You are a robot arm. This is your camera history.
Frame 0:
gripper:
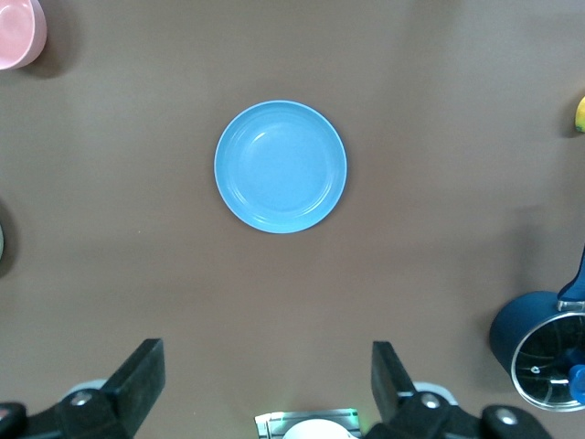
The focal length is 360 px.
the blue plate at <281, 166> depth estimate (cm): 55.0
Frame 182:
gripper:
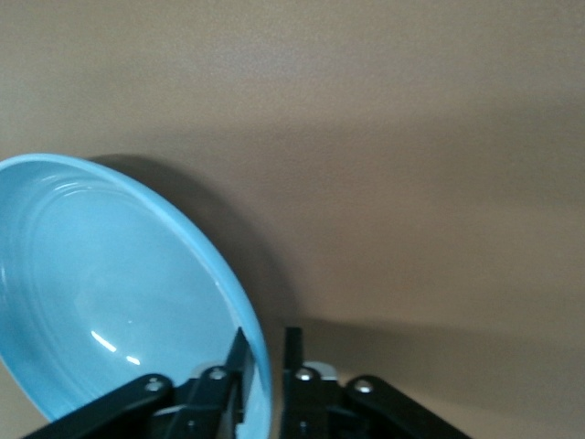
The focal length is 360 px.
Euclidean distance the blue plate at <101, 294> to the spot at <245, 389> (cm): 11.3
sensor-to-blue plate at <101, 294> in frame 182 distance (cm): 20.6
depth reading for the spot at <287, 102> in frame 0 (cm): 51.1
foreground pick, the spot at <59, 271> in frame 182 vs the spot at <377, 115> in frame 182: spot at <377, 115> in frame 182
